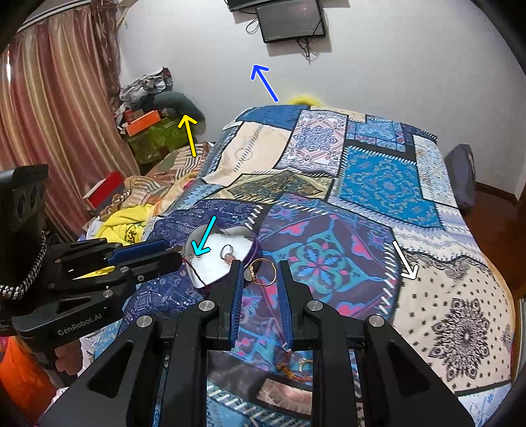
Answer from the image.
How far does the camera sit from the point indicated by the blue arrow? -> 1.130 metres
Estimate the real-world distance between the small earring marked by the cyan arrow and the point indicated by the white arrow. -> 0.283 metres
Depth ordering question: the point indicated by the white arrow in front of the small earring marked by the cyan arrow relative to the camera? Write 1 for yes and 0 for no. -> 1
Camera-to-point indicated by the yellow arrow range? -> 1.518 metres
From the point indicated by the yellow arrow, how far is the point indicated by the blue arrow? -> 0.739 metres
